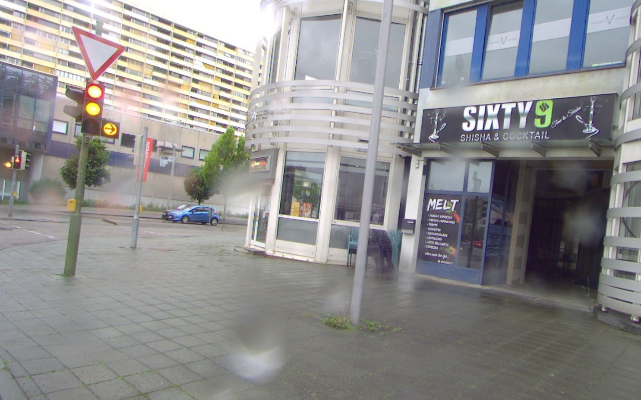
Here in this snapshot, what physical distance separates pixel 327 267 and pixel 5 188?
145ft

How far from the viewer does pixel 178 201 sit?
5817 cm

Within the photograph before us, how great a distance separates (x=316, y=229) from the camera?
12.7 m

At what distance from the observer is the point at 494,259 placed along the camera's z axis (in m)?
10.6

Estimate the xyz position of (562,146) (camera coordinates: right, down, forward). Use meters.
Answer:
(5.34, -1.14, 9.11)

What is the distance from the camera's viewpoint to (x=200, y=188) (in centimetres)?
5512

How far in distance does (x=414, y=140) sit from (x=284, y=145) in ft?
13.1

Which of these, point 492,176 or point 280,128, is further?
point 280,128

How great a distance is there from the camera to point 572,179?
15.5 m

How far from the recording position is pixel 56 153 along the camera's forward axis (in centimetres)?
5021

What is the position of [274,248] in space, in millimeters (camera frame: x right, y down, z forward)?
(-1392, 1461, 13210)

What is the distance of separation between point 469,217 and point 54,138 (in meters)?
52.0

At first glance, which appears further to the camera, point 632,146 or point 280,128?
point 280,128

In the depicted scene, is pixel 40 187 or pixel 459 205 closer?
pixel 459 205

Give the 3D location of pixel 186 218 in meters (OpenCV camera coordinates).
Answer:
(-10.07, 1.38, 33.03)

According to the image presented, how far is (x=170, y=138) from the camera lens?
5740 cm

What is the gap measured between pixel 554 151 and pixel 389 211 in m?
4.73

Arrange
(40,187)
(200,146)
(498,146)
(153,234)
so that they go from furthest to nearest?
(200,146)
(40,187)
(153,234)
(498,146)

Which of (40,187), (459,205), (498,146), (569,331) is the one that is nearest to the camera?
(569,331)

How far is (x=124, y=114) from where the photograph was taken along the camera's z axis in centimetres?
5412

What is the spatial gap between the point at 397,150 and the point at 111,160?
44219 mm

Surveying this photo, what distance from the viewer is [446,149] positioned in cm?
1034

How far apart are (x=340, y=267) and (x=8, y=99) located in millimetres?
48089
